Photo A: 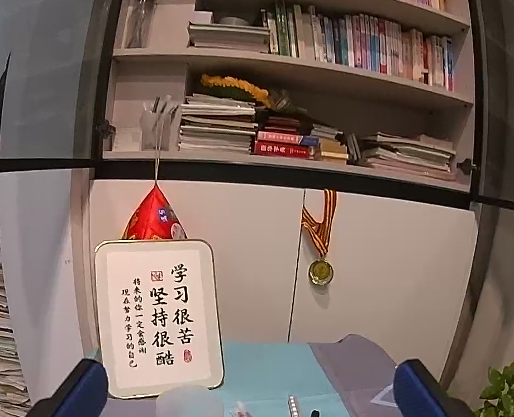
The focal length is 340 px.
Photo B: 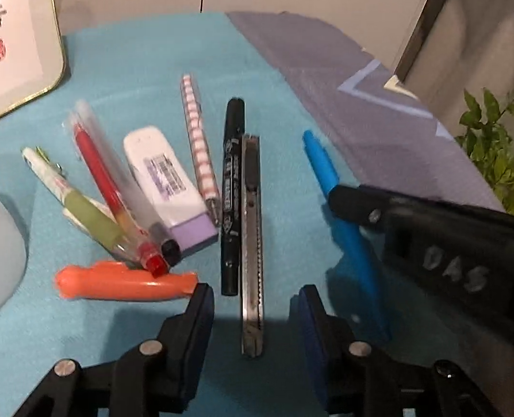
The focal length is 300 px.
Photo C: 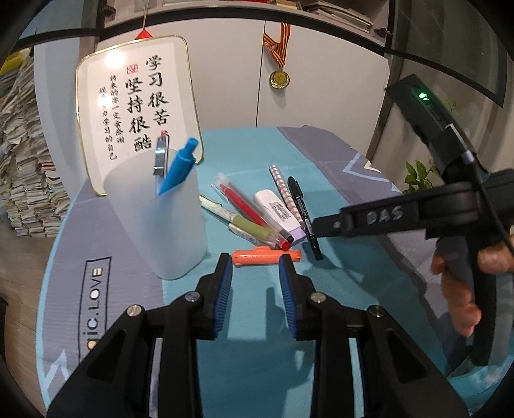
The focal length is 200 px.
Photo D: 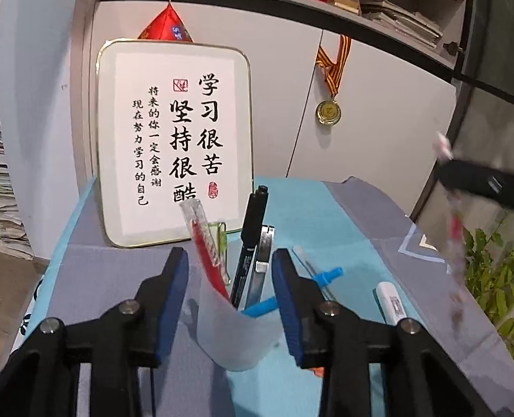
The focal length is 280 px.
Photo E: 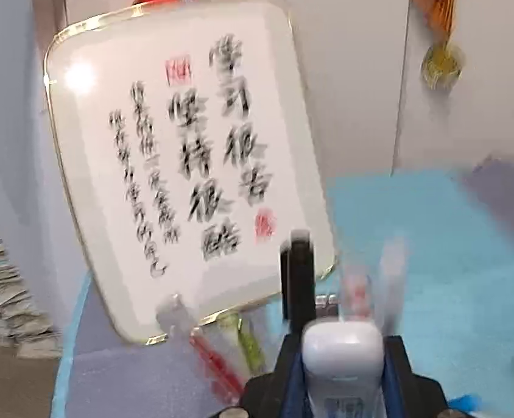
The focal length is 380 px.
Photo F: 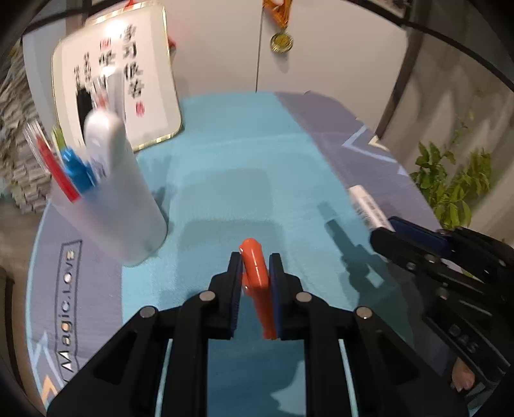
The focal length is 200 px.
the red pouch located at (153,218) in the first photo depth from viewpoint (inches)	27.8
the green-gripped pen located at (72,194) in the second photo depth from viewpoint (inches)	4.9
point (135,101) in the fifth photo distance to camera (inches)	9.9
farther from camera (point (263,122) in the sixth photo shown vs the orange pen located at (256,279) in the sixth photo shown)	point (263,122) in the sixth photo shown
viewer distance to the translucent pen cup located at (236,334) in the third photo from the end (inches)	6.8
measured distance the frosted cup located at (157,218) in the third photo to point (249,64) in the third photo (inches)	22.2
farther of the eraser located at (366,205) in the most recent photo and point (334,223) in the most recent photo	point (334,223) in the most recent photo
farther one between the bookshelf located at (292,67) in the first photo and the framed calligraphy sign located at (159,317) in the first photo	bookshelf
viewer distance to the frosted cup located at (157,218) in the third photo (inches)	4.6
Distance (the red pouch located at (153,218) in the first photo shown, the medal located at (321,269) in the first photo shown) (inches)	16.3
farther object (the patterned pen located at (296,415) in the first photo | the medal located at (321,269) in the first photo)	medal
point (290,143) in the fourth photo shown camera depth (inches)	26.8
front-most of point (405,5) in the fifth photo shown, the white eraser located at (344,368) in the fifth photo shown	white eraser located at (344,368) in the fifth photo shown
